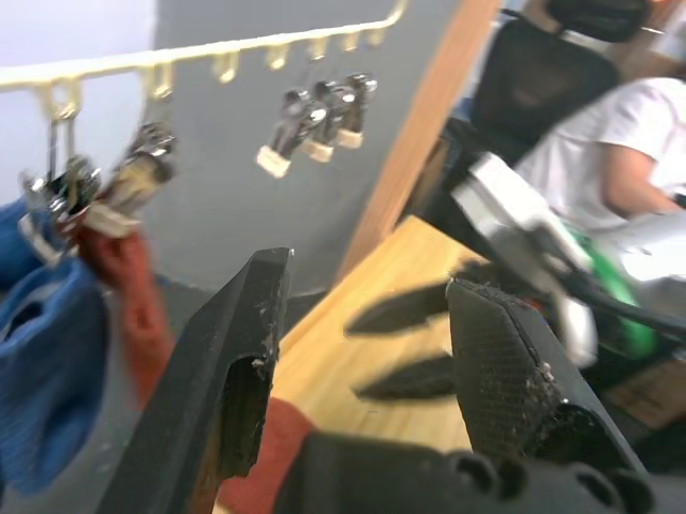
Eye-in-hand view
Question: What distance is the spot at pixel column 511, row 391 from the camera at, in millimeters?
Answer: 72

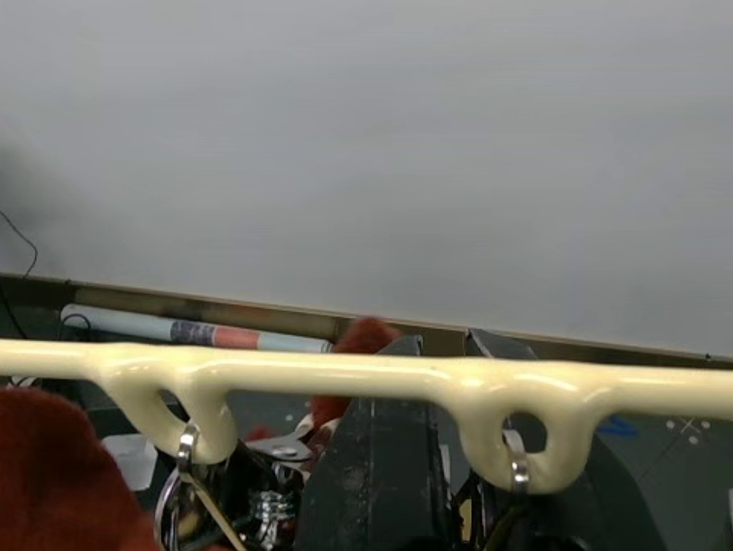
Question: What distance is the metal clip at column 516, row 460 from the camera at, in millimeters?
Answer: 65

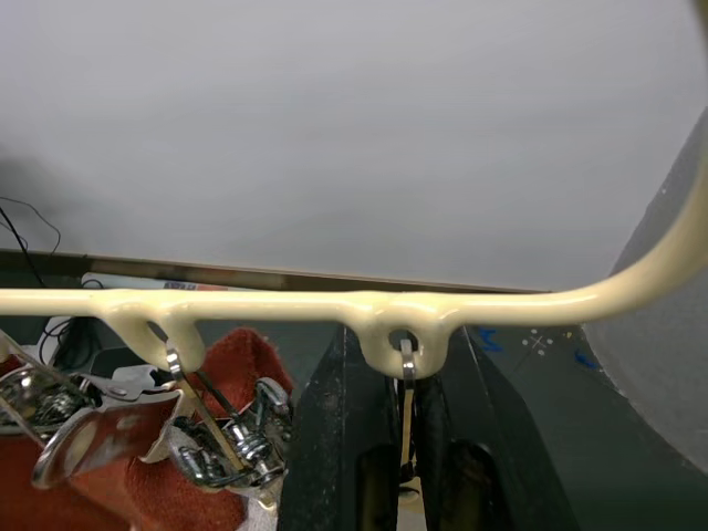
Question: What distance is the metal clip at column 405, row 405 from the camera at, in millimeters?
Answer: 75

